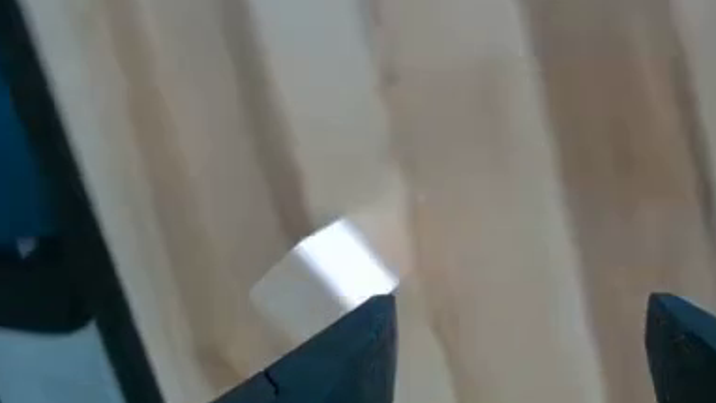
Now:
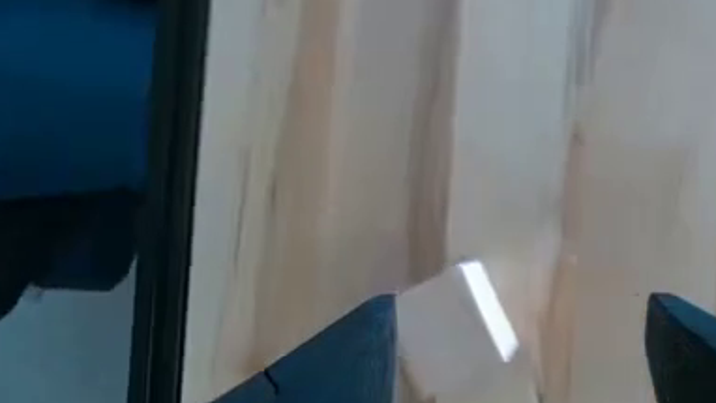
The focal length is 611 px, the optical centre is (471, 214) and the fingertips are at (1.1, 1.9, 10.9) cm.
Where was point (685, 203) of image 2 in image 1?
[508, 115]
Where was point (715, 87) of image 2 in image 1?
out of view
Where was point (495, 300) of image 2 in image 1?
[372, 252]
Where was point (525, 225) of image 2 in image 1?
[372, 175]
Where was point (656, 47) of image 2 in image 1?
out of view
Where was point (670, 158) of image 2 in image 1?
[484, 74]
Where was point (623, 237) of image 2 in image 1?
[460, 164]
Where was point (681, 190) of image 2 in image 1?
[501, 103]
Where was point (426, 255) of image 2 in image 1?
[294, 221]
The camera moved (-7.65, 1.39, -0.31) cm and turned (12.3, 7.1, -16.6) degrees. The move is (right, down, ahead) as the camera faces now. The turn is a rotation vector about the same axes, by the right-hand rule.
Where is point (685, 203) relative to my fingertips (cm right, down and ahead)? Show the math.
In image 1: (508, 115)
Lens distortion: small
Without the rotation = (508, 115) rotated by (-12.3, -7.1, 16.6) degrees = (441, 249)
Parallax in x = 441 - 685 = -244 px
Pixels from centre = 441 - 471 = -30 px
Depth = (focal length * move right - pixels from centre * move ahead) / parallax = (611 * (-7.65) - (-30) * (-0.31)) / (-244) = (-4674.15 - 9.3) / (-244) = -4683.45 / (-244) = 19.2 cm
Right of the camera = (x - centre x) * depth / focal length = (685 - 471) * 19.2 / 611 = 6.7 cm
Down from the camera = (y - centre y) * depth / focal length = (203 - 214) * 19.2 / 611 = -0.3 cm
From the fingertips = (right, down, depth) - fingertips = (6.7, -0.3, 19.2) - (1.1, 1.9, 10.9) = (5.6, -2.2, 8.3) cm
Is that point where the fingertips would close? no
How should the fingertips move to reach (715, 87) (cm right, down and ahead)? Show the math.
In image 1: out of view, so can't triangulate
Depth by eye ~ 19.1 cm
Right of the camera = (x - centre x) * depth / focal length = (715 - 471) * 19.1 / 611 = 7.6 cm
Down from the camera = (y - centre y) * depth / focal length = (87 - 214) * 19.1 / 611 = -4.0 cm
From the fingertips = (right, down, depth) - fingertips = (7.6, -4.0, 19.1) - (1.1, 1.9, 10.9) = (6.5, -5.9, 8.2) cm
Is that point where the fingertips would close? no
